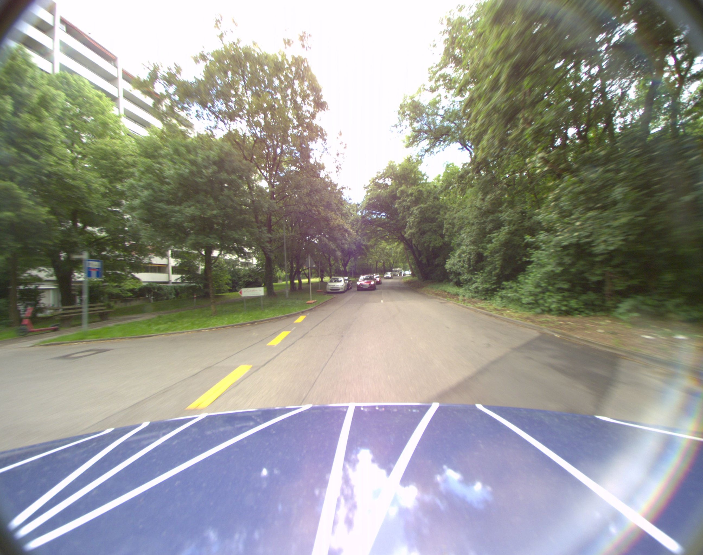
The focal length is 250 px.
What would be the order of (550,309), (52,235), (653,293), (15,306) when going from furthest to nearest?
(15,306), (52,235), (550,309), (653,293)

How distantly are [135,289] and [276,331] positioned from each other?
28215 mm

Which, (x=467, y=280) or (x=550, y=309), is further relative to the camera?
(x=467, y=280)

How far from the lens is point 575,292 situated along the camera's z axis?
829 cm

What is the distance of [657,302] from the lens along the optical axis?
241 inches

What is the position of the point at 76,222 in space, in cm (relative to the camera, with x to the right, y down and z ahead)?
(-1906, -400, 1704)

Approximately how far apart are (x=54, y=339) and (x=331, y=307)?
10.9 metres

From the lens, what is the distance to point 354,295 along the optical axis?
2049 centimetres

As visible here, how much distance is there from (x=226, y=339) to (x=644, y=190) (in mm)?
11479

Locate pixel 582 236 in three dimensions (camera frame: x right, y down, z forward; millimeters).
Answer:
(6536, -1235, 7015)

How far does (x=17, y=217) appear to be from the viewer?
30.9 ft

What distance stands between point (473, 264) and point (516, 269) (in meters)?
2.07

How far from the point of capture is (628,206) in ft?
18.5

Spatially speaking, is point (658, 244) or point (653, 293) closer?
point (658, 244)

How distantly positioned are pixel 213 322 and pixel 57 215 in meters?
9.41

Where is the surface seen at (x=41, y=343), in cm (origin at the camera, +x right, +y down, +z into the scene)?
(-1054, 213, 834)

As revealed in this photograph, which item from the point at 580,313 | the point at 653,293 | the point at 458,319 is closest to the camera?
the point at 653,293

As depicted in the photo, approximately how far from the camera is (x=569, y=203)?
6726 millimetres

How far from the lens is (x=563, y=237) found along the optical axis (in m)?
8.50

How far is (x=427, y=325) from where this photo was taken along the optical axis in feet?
28.0

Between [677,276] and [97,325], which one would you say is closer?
[677,276]

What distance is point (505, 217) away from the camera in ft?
35.8

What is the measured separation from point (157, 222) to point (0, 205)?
5843 mm
